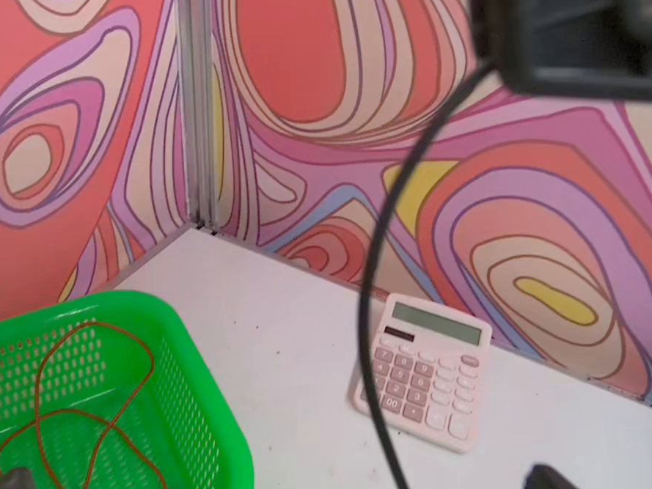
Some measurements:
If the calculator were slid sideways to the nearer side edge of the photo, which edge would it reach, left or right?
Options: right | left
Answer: right
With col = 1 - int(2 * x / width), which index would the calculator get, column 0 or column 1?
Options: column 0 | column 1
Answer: column 0
